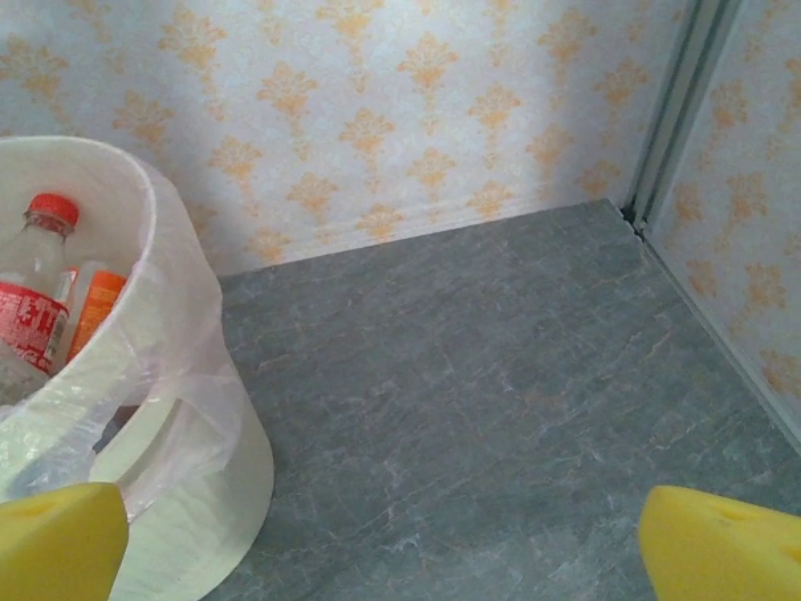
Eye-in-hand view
How far forward of the tool tip is the orange cap, along the tool axis?
11.5 inches
Is the red label left or right of the robot hand?
Left
Estimate the left/right move needed to align the gripper with the orange cap.
9.2 inches to the left
how far to the bottle at pixel 19,292 from the fingertips
12.8 inches
